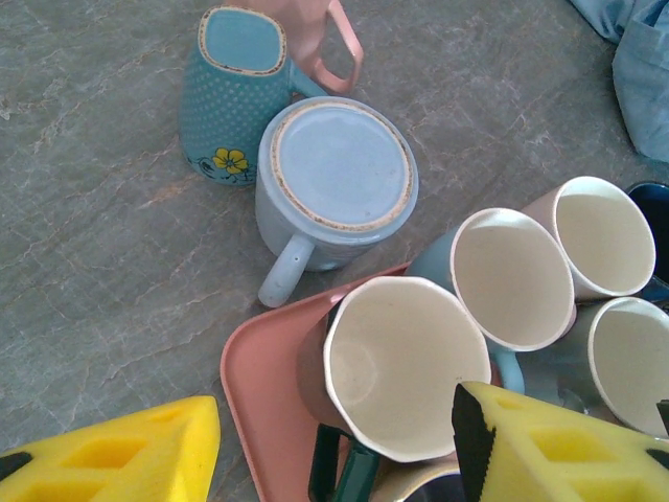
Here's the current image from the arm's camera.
Determine whether the pink tray near [275, 426] must be displaced right or left in the image frame to align with the gripper. right
So, is the pearly pink mug near [303, 18] currently right of my fingers? no
With respect to the picture, does the pink tray near [275, 426] head down or up to reach the pearly pink mug near [303, 18]? up
would the gripper's fingertips end up short of the pink tray near [275, 426] after going 6 centimetres forward? yes
